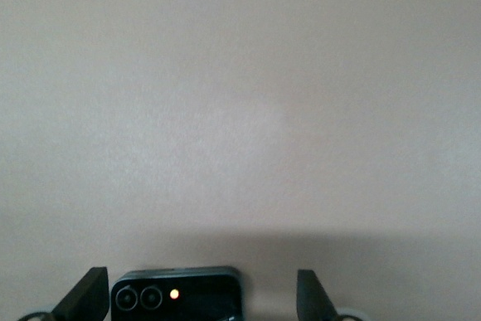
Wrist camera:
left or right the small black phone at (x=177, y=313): left
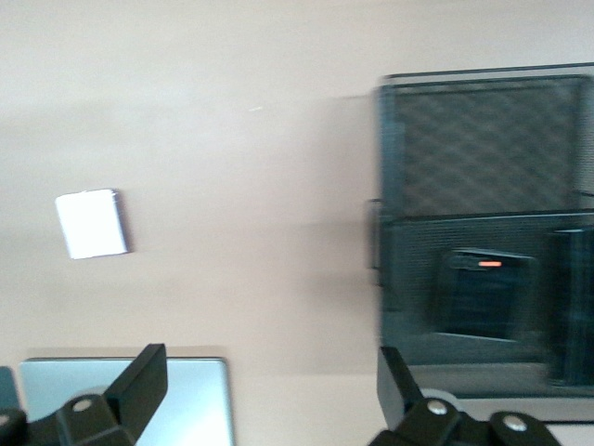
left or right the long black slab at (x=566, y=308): right
